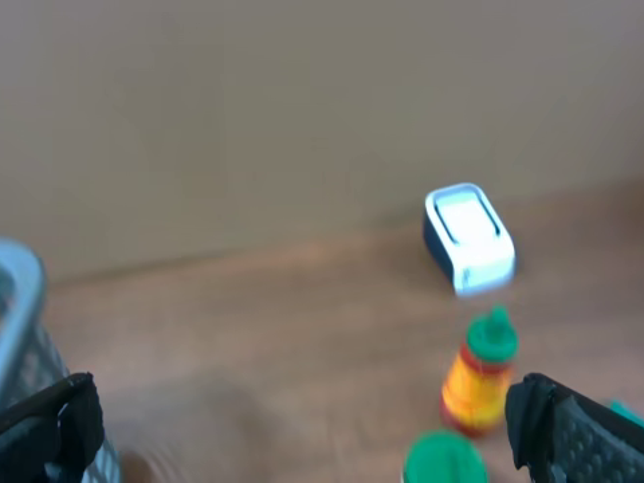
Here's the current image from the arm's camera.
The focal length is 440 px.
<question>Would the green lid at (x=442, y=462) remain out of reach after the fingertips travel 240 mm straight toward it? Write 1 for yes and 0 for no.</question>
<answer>1</answer>
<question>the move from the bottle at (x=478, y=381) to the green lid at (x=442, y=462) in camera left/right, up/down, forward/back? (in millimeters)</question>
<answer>38 left / 60 down / 22 back</answer>
